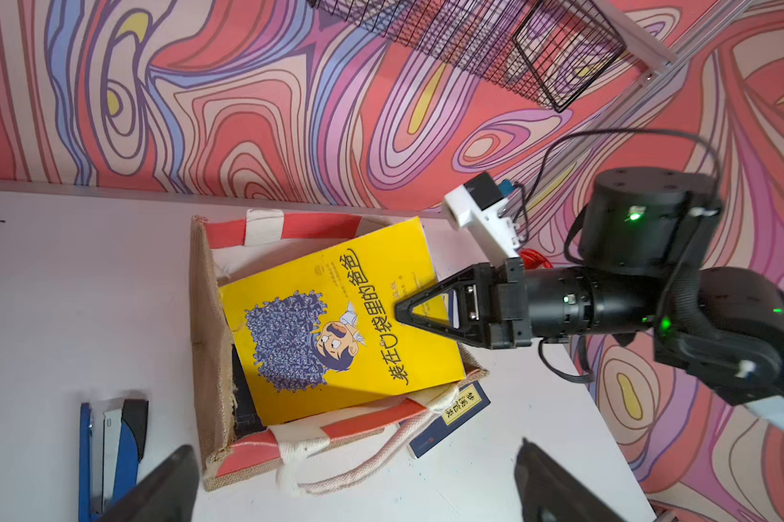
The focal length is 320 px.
- the yellow book at (340, 324) L/R: left
- the navy book at (246, 397) from gripper fingertips (cm): 28.3
- gripper advance to level with the yellow book at (340, 324) (cm): 20.5
